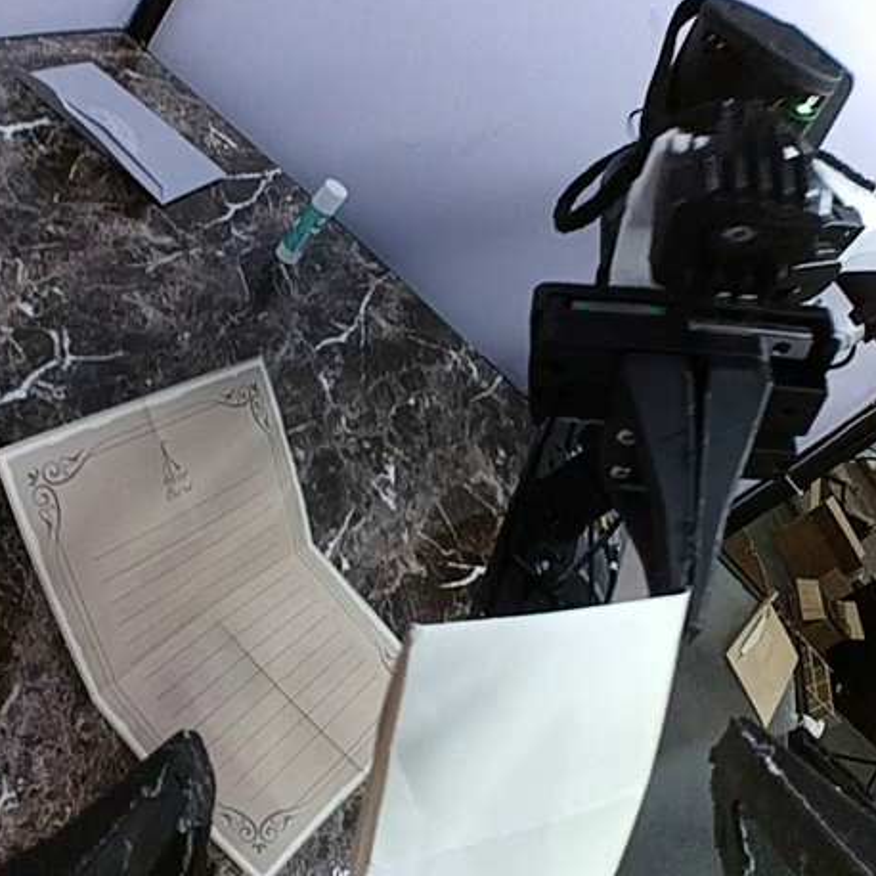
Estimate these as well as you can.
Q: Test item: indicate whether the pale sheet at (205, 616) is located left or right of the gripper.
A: Left
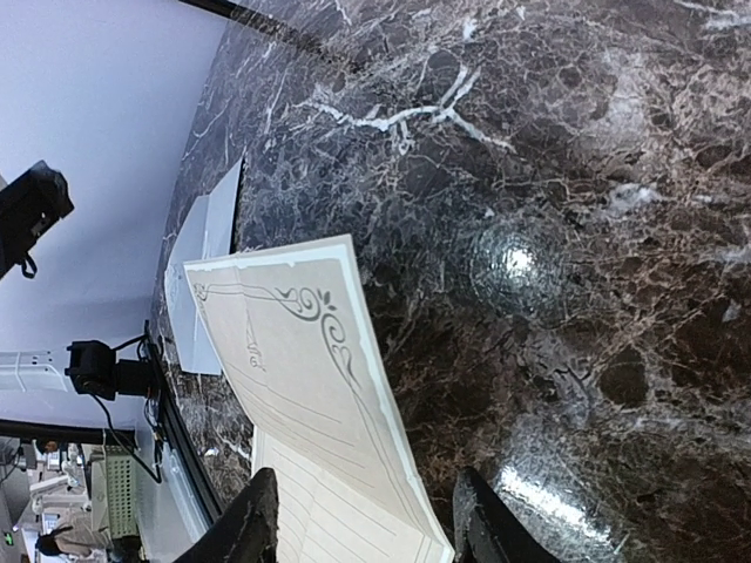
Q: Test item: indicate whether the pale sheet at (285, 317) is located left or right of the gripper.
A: Left
